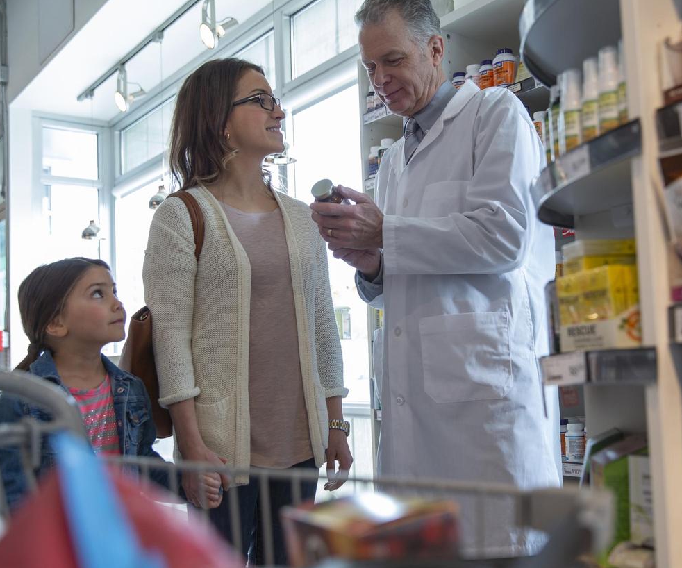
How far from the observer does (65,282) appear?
2.09m

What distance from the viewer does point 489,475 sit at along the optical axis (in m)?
1.64

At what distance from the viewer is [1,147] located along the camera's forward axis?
7.63 meters

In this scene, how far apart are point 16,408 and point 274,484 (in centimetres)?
60

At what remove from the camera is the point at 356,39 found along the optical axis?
485cm

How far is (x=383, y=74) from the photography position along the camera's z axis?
1925 mm

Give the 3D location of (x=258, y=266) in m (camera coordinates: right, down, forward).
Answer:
(-0.20, -0.04, 1.82)

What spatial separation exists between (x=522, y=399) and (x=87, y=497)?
126cm

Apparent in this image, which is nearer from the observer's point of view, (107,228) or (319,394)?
(319,394)

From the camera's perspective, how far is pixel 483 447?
1657 mm

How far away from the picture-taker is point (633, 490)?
1.05 meters

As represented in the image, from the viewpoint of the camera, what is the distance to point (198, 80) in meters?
1.96

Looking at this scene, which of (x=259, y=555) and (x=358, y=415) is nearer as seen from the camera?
(x=259, y=555)

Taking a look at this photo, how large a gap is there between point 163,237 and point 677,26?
1170 millimetres

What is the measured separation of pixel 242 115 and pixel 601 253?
3.74 ft

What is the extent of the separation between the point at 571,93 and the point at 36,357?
155cm

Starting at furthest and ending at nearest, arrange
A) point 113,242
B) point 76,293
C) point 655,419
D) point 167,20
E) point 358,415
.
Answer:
point 113,242
point 167,20
point 358,415
point 76,293
point 655,419

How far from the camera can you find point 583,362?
960 mm

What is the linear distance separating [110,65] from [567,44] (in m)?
6.00

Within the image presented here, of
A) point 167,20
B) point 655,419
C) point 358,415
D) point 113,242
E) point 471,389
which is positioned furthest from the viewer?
point 113,242

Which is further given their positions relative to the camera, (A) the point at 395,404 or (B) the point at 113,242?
(B) the point at 113,242

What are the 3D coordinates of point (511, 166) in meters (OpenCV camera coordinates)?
(0.37, -0.26, 1.65)

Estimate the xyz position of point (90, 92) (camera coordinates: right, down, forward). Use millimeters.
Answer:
(-2368, -1816, 7131)
